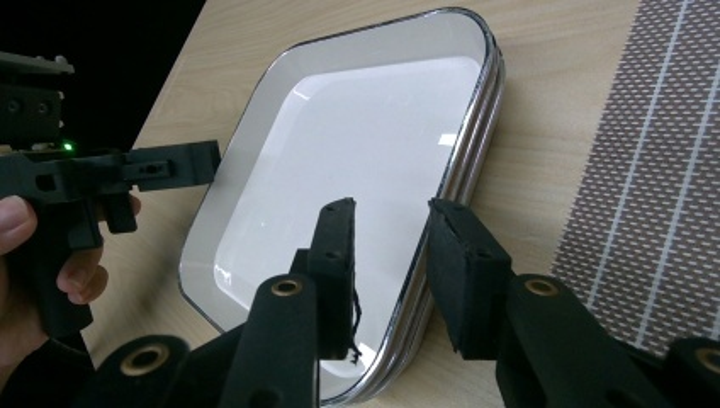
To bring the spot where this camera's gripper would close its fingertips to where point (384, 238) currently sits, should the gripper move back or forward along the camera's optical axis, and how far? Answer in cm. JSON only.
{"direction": "forward", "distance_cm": 4.0}

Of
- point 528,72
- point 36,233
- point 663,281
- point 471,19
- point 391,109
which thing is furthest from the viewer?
point 36,233

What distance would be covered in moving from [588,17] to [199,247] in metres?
0.221

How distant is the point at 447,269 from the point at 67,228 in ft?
0.719

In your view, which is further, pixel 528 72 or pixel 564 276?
pixel 528 72

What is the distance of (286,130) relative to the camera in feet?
0.748

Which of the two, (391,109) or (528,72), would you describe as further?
(391,109)

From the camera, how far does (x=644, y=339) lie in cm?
9.5

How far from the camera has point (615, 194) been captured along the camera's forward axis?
11.1 cm

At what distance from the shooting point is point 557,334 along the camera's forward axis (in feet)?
0.183

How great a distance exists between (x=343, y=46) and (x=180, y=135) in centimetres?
24.2

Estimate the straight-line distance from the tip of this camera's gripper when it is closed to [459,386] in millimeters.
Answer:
58

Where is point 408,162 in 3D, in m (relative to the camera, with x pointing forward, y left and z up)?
(0.158, -0.021, 0.018)

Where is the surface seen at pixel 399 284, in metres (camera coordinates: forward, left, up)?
(0.141, -0.015, -0.031)

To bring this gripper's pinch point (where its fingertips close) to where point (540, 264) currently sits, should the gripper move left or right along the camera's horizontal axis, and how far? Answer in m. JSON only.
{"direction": "right", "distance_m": 0.049}

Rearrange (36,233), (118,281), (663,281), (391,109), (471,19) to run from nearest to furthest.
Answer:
(663,281) < (471,19) < (391,109) < (36,233) < (118,281)

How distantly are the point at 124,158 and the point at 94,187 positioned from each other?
2.0 centimetres

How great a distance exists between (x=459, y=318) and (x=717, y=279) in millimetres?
70

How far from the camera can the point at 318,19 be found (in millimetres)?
270

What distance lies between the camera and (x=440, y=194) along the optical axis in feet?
0.332

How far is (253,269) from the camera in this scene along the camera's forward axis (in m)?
0.203

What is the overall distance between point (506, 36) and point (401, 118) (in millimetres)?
56

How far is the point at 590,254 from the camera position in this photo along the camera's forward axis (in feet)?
0.358

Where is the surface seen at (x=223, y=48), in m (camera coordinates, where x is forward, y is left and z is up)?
(0.379, 0.140, 0.160)

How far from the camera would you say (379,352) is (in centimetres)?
9.4

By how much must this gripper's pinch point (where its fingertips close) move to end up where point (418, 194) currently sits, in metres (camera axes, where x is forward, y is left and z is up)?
(0.032, -0.014, 0.010)

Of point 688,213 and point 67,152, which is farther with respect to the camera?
point 67,152
